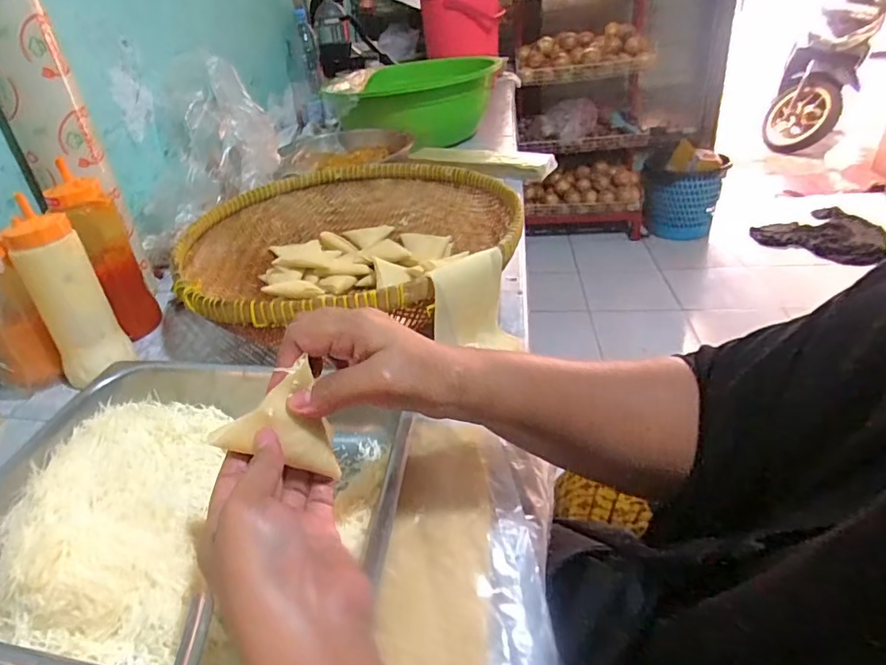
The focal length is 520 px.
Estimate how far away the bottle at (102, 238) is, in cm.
65.8
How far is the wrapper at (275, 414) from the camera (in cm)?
30.3
